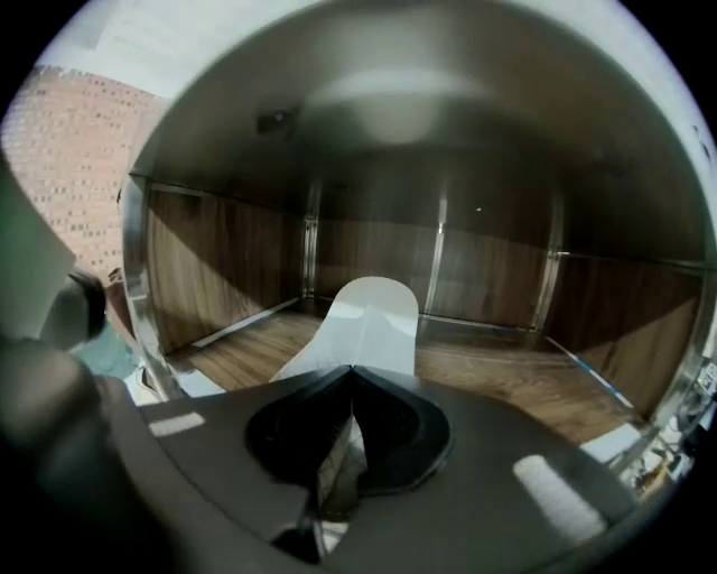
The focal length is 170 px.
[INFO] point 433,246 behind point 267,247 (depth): 6 centimeters.
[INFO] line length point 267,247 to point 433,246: 40 centimeters.
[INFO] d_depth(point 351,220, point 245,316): 14 centimeters.
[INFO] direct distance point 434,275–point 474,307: 15 centimeters.
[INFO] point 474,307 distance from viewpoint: 40 centimeters.
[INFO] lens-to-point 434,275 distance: 42 centimeters.
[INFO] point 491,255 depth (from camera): 37 centimeters.
